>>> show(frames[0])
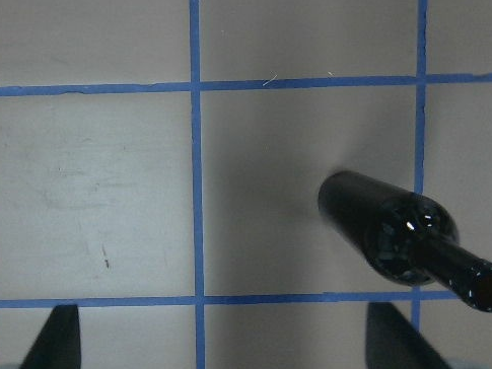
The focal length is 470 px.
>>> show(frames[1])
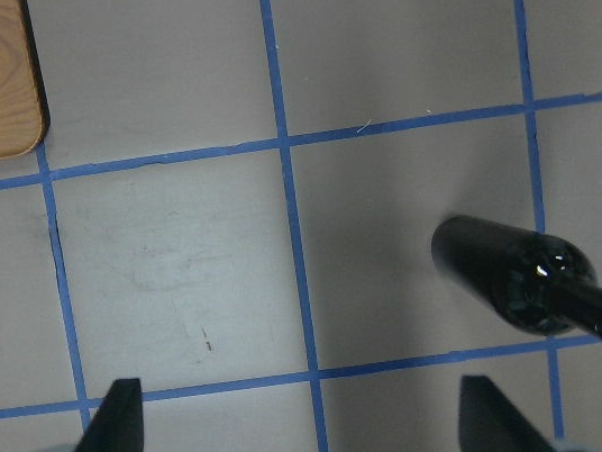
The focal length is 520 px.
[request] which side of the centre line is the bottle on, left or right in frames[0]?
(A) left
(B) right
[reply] B
